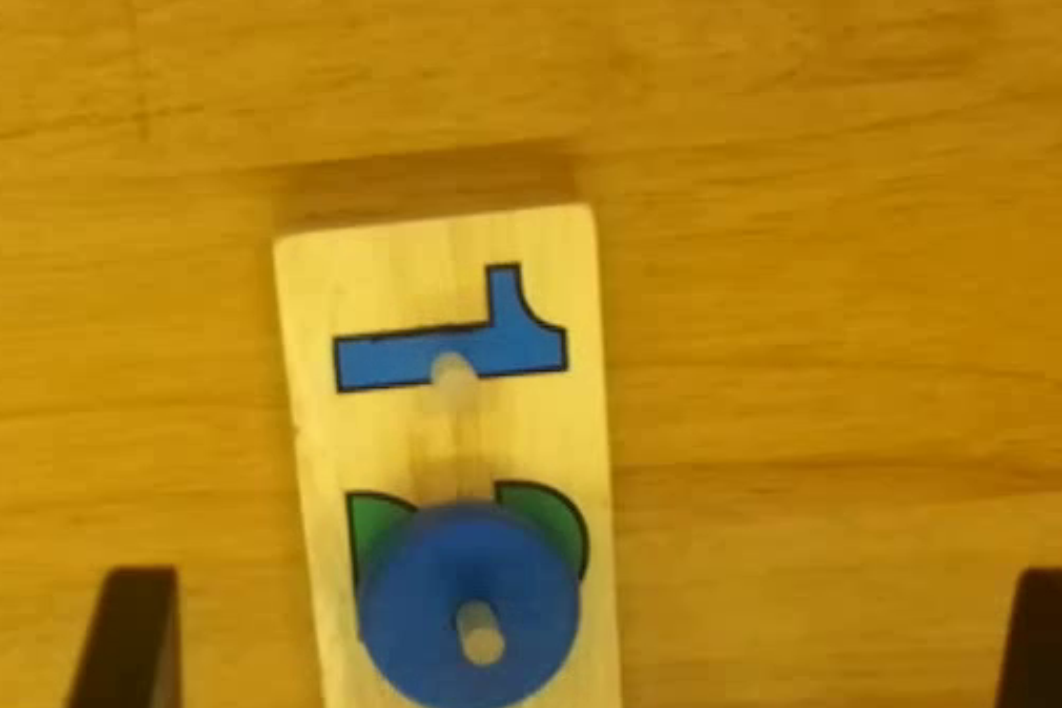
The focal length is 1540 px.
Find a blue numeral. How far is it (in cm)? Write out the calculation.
Position in the image: (518, 341)
Opposite edges: (336, 337), (537, 317)
Size in pixels = √((537 − 336)² + (337 − 317)²) = 202 px
Physical size ≈ 3.3 cm
Distance from the camera = focal length × physical size / size in pixels = 1540 × 3.3 / 202 = 25.2 cm
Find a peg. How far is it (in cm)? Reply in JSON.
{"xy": [478, 631], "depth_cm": 24.5}
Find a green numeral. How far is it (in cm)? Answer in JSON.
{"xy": [560, 524], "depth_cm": 26.0}
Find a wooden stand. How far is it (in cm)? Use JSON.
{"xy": [564, 427], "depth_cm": 25.5}
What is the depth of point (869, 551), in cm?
27.2
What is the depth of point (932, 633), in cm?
27.7
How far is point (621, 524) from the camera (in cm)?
26.9
